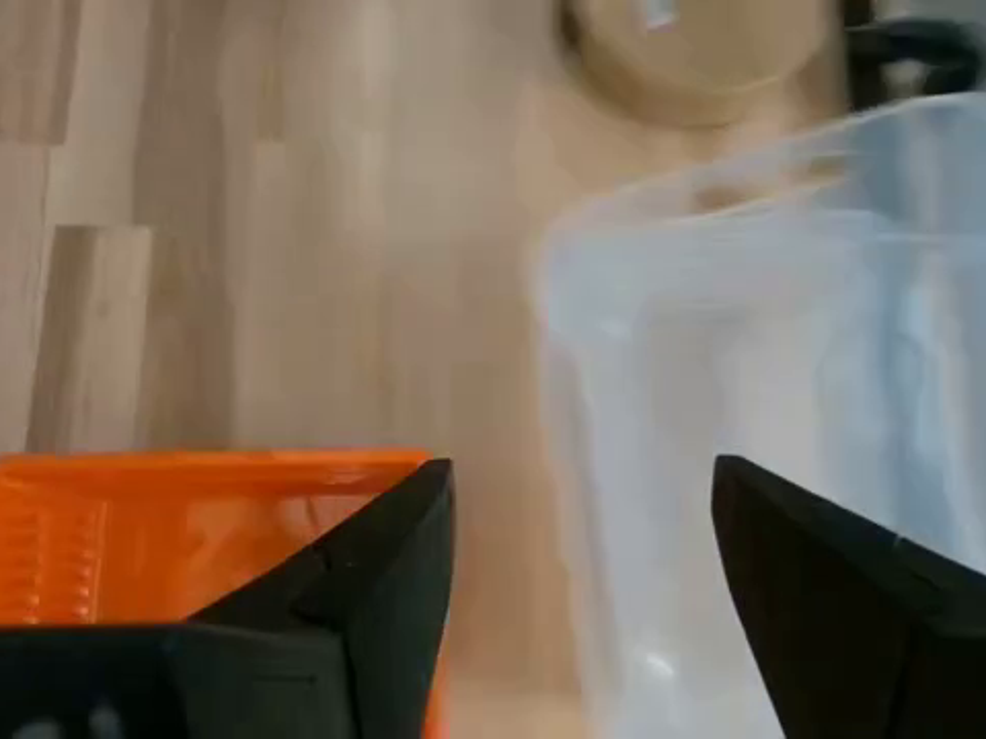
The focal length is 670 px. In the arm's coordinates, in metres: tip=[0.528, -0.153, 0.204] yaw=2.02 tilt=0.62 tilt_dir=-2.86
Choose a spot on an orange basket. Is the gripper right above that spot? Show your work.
Orange basket: pixel (116, 536)
Where the gripper would land: (499, 520)
Offset right in the image ≈ -0.159 m
Offset up in the image ≈ -0.009 m
Image right, in the arm's axes = (cos(yaw), sin(yaw)) = (cos(2.02), sin(2.02)) = (-0.434, 0.901)
Image up, in the arm's axes = (-sin(yaw), cos(yaw)) = (-0.901, -0.434)
Move = offset right × image right + offset up × image up = -0.159 × (-0.434, 0.901) + (-0.009) × (-0.901, -0.434) = (0.077, -0.139) m
Target = tip + move = (0.528, -0.153) + (0.077, -0.139) = (0.605, -0.292) m
Length of the move = √(0.077² + (-0.139)²) = 0.159 m
Lined up (within 0.02 m)? 0.159 ≥ 0.02, so no
